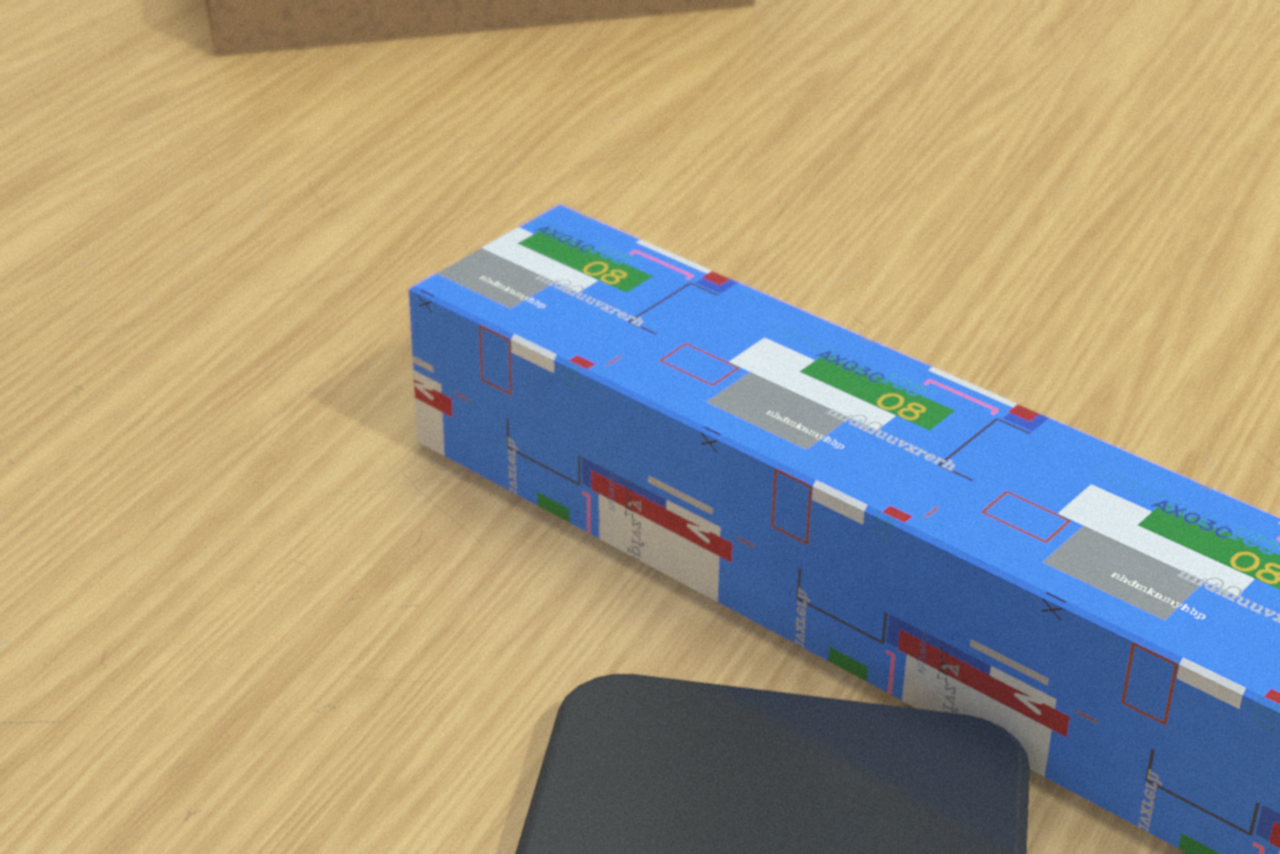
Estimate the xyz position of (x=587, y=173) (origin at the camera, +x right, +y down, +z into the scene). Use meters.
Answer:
(-0.012, -0.060, 0.523)

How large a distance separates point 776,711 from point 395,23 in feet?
0.916

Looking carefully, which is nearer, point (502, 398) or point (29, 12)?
point (502, 398)

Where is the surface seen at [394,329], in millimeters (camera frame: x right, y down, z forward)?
(-52, -20, 467)

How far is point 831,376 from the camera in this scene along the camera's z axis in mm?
389

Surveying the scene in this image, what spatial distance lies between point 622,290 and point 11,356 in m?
0.134

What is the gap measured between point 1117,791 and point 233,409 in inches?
7.54

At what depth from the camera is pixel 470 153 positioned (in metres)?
0.530

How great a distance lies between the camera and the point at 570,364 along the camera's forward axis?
39.1 centimetres

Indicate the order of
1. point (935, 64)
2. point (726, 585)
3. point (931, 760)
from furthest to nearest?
1. point (935, 64)
2. point (726, 585)
3. point (931, 760)

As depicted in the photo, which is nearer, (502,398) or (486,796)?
(486,796)

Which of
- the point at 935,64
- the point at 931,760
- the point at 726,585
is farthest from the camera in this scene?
the point at 935,64

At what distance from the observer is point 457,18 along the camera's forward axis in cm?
58.1

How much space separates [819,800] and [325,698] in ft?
0.284

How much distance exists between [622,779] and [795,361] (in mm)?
86

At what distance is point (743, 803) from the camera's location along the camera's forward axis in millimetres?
342

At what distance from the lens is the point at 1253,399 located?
1.471 feet

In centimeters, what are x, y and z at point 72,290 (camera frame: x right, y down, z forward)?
(-12.2, -2.9, 47.8)

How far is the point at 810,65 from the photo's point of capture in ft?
1.873

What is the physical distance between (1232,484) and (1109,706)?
98mm

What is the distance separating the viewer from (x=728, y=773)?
347 mm

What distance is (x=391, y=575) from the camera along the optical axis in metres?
0.400
